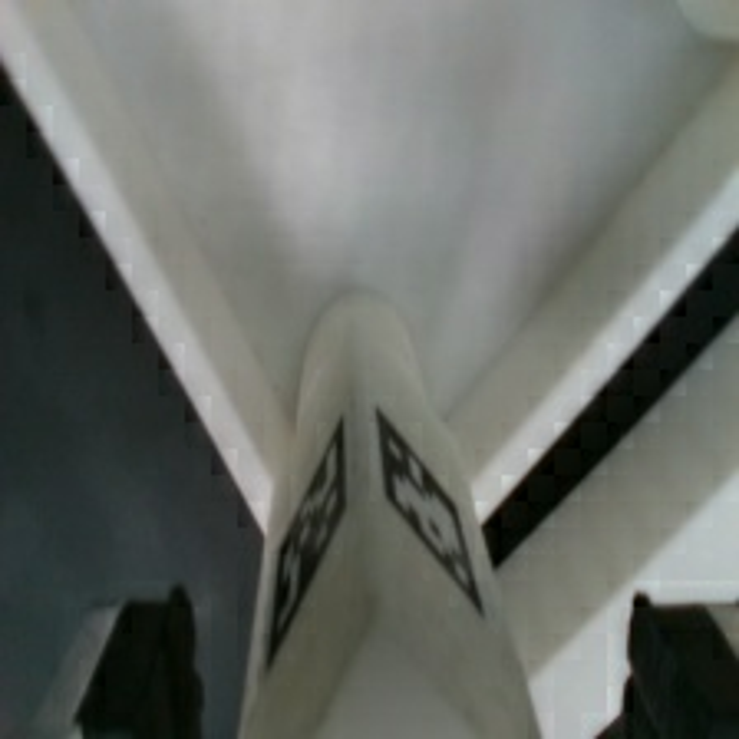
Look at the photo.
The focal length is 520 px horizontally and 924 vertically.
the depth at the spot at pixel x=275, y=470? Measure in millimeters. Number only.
126
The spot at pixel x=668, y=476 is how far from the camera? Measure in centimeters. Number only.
14.4
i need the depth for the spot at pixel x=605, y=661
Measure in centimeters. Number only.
14.0
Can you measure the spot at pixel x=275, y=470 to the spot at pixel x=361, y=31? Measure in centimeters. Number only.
6.5
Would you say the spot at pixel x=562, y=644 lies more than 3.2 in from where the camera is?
yes
